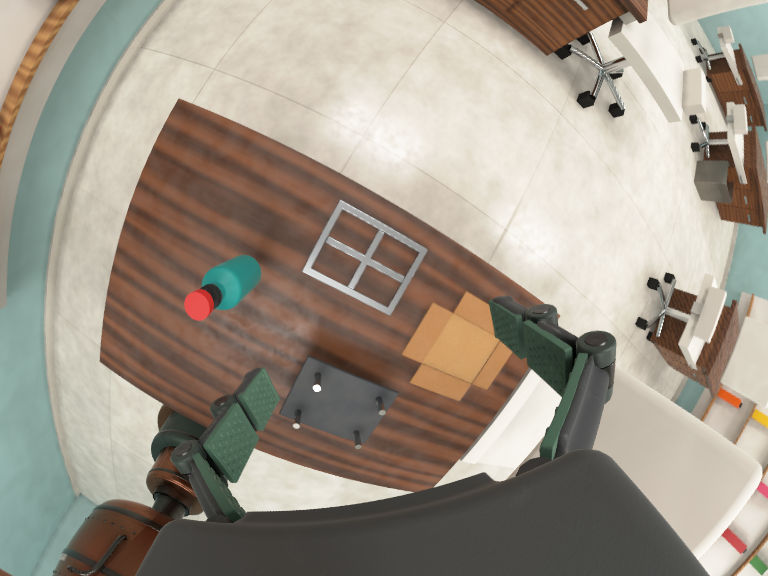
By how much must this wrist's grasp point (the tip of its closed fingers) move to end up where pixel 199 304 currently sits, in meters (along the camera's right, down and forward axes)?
(-0.180, -0.022, 0.086)

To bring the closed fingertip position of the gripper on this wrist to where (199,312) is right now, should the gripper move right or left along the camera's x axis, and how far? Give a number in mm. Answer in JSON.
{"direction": "left", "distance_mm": 182}

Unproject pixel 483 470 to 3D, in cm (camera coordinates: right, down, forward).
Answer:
(72.3, 132.6, 176.4)

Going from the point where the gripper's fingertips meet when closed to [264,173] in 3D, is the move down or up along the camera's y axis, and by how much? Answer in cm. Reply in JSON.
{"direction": "up", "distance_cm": 23.3}

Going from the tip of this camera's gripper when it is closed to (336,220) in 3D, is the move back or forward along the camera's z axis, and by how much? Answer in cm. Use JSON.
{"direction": "forward", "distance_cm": 31.6}

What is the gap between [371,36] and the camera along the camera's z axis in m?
1.00

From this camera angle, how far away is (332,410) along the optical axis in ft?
1.64

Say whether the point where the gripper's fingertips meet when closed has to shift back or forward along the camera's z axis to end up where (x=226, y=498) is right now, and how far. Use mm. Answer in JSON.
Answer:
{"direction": "back", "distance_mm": 102}

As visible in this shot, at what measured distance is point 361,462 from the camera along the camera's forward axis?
0.63m

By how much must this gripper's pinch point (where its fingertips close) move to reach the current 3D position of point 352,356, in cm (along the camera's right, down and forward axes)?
(-5.7, 9.3, 38.6)

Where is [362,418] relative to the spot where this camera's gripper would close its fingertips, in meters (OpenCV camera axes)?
(-0.037, 0.206, 0.347)

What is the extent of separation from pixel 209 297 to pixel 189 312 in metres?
0.03

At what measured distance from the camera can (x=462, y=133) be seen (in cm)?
118.7

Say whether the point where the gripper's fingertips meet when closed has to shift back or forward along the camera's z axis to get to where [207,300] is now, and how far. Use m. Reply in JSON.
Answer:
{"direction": "forward", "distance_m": 0.087}

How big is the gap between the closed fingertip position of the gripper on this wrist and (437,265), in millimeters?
392

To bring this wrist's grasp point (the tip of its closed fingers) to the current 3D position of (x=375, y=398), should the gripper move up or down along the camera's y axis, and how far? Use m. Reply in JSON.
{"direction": "down", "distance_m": 0.161}

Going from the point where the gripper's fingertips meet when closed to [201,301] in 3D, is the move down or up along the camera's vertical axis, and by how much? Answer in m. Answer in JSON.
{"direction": "up", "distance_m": 0.025}

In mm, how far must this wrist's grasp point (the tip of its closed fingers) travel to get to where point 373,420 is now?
412

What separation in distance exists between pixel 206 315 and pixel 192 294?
1.00 inches

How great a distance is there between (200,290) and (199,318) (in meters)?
0.03
